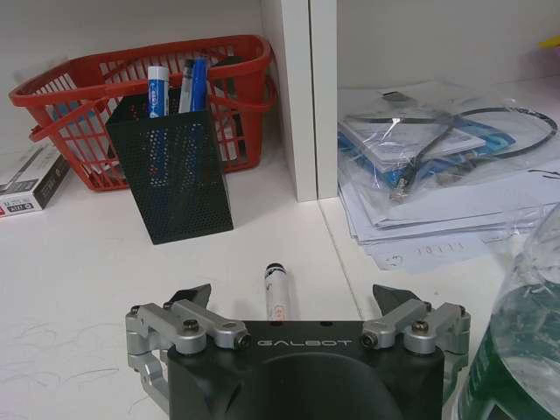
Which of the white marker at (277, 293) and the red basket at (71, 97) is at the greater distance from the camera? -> red basket
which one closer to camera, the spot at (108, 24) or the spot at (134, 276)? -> spot at (134, 276)
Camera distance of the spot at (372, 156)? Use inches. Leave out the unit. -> 11.9
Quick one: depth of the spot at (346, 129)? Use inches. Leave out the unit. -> 13.2
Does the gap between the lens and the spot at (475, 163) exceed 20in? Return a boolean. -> False
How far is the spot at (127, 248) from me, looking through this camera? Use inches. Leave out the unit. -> 11.6
